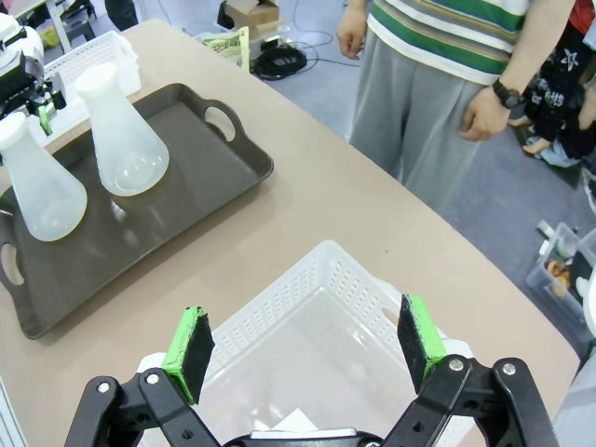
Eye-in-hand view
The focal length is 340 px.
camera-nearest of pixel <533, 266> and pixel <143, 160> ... Pixel <143, 160>
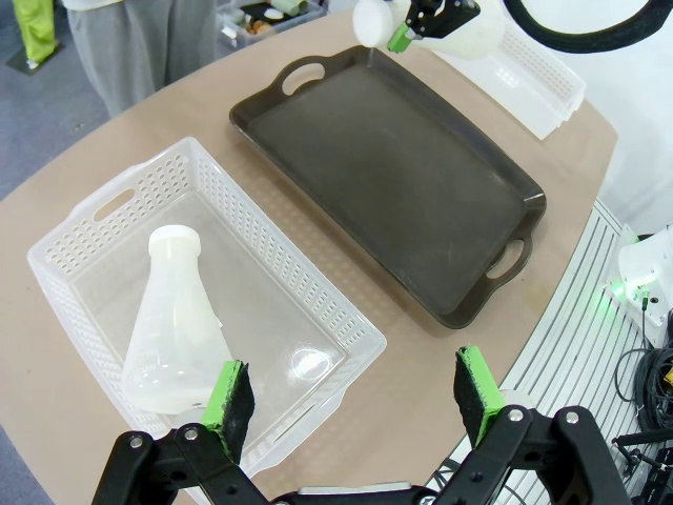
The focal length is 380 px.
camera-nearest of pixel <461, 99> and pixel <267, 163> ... Pixel <267, 163>
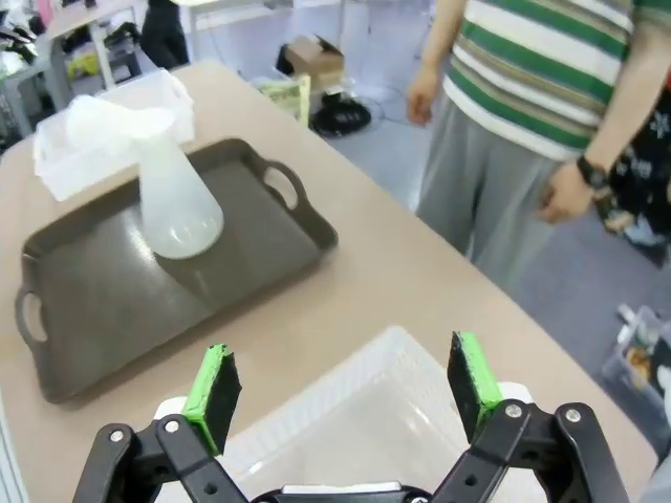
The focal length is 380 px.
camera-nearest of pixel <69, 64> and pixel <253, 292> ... Pixel <253, 292>
